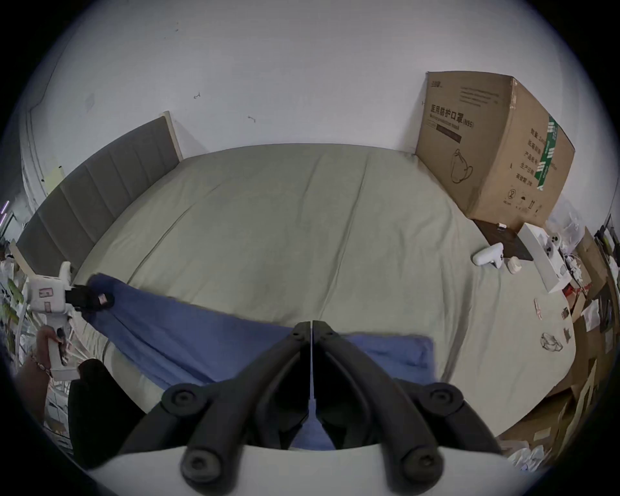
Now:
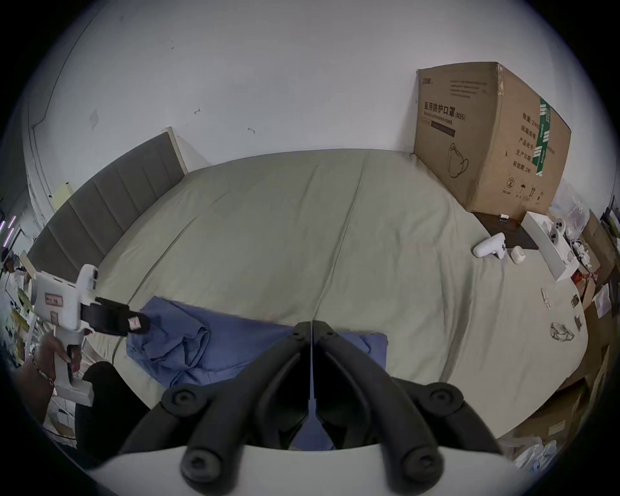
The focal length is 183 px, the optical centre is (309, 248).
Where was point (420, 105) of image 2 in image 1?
[426, 107]
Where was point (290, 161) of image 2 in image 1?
[290, 154]
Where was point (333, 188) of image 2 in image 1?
[336, 184]
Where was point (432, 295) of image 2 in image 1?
[434, 300]
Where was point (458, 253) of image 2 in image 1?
[458, 259]
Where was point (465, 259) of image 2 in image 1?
[465, 266]
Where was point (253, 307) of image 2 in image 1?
[254, 307]
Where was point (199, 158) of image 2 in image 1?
[196, 145]
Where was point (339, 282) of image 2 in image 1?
[344, 283]
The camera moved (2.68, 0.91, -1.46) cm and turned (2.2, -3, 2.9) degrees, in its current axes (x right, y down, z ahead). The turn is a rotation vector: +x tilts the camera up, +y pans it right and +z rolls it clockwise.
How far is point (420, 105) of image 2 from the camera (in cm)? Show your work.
In image 1: (426, 107)
Lens distortion: too large to triangulate
Estimated depth ≈ 64.0 cm
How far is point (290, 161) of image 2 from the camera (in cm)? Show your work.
In image 1: (290, 154)
Lens distortion: too large to triangulate
Estimated depth ≈ 82.0 cm
